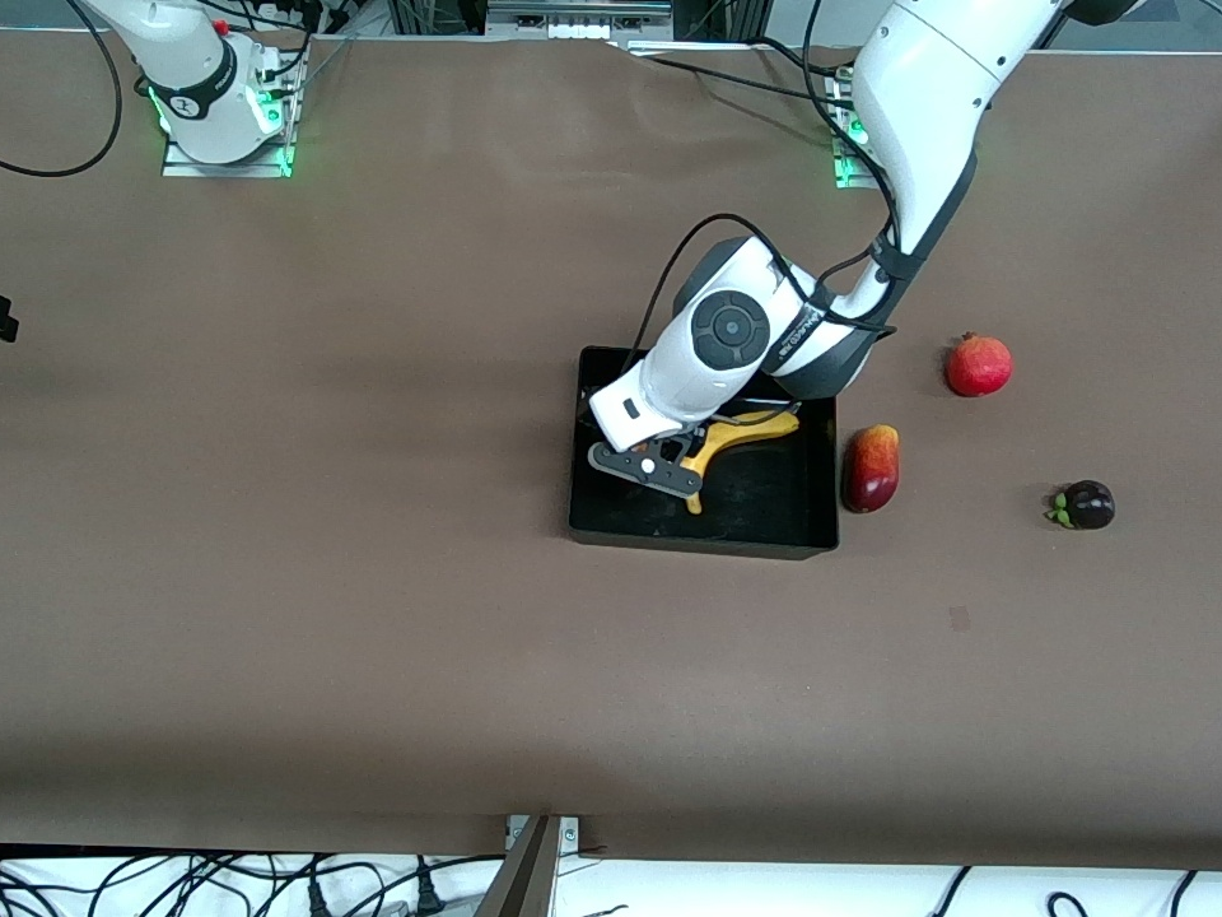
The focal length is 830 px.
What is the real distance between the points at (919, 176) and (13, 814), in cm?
117.3
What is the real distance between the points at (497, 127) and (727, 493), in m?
0.66
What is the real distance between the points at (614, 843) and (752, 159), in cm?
98.0
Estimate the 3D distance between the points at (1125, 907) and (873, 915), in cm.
29.1
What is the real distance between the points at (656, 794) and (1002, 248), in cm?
91.7
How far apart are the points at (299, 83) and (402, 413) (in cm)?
58.9
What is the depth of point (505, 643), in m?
1.04
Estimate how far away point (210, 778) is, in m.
0.98
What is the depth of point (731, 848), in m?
0.96
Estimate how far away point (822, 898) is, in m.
0.95
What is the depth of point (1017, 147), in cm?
127.5
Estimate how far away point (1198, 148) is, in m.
1.28
